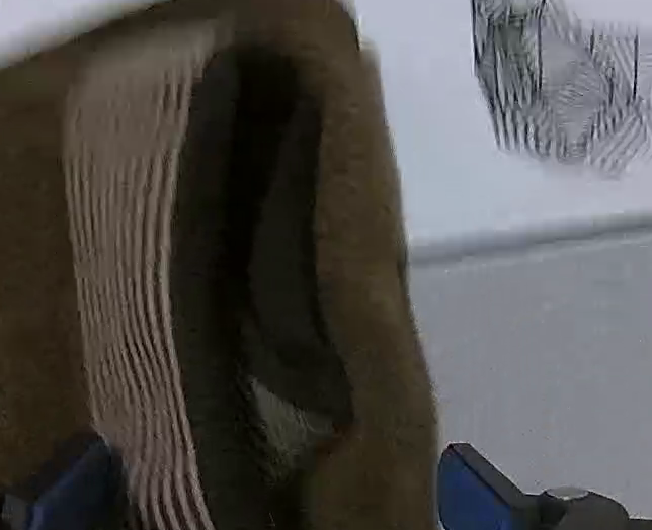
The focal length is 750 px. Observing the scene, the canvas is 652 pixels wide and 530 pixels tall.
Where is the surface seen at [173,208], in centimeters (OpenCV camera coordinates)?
(-3.1, -1.2, 15.2)

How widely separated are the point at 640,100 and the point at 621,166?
0.032 metres

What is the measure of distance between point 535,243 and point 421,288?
0.130 feet

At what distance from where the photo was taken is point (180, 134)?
0.155 meters

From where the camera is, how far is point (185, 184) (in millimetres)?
154

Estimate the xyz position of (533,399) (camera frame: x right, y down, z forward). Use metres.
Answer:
(0.059, 0.038, 0.206)

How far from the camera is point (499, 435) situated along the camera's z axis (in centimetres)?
20.2

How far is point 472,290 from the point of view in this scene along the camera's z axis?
0.760 ft

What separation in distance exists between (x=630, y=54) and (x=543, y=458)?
0.528ft

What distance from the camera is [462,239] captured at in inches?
9.53

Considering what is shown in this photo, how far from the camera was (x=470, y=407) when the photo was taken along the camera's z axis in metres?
0.209

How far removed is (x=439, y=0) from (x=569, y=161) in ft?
0.319

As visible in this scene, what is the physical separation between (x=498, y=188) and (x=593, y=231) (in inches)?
1.40

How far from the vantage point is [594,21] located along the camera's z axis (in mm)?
277

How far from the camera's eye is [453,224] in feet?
0.806

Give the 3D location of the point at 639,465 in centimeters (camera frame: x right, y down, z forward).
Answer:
(8.6, 5.4, 18.8)

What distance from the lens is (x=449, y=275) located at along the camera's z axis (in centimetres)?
23.6
